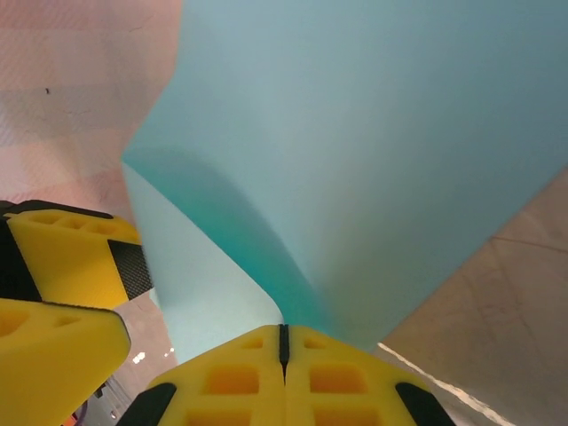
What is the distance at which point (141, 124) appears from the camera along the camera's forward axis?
13.2 centimetres

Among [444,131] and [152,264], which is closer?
[444,131]

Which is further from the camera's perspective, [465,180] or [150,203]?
[150,203]

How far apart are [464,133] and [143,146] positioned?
116mm

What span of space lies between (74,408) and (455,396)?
0.097m

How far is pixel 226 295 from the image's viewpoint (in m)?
0.127

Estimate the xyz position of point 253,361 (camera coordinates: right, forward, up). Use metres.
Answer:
(-0.005, 0.071, -0.030)

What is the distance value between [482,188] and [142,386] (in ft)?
0.960

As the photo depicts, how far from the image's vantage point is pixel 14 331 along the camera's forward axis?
0.087 m

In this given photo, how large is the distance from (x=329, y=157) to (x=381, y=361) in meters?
0.045

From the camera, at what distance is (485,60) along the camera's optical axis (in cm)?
5.3

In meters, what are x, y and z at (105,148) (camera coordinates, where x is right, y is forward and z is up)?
(-0.082, 0.163, 0.031)

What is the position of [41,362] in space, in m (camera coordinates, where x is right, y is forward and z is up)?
(-0.058, 0.084, -0.036)

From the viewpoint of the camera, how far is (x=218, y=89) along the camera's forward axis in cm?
9.6

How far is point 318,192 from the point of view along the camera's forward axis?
0.085m

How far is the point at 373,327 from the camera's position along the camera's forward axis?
0.288 feet

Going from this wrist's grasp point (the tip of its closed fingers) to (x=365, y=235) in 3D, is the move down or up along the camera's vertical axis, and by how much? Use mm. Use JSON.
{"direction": "up", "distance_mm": 30}

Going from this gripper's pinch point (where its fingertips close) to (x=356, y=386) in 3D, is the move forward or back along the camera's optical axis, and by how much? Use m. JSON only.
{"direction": "back", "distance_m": 0.023}

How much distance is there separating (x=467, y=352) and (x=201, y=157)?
89 millimetres

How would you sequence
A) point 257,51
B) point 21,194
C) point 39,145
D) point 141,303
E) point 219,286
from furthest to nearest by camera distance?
point 21,194
point 39,145
point 141,303
point 219,286
point 257,51

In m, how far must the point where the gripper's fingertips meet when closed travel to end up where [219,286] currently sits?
0.043

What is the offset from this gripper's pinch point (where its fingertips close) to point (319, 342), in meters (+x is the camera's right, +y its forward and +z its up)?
(0.008, -0.013, 0.006)

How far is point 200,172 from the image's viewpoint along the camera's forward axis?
11.5cm

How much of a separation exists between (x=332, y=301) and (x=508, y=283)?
0.043 meters

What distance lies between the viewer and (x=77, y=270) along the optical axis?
143mm

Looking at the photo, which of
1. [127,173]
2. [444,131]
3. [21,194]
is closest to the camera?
[444,131]

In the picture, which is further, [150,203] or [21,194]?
[21,194]
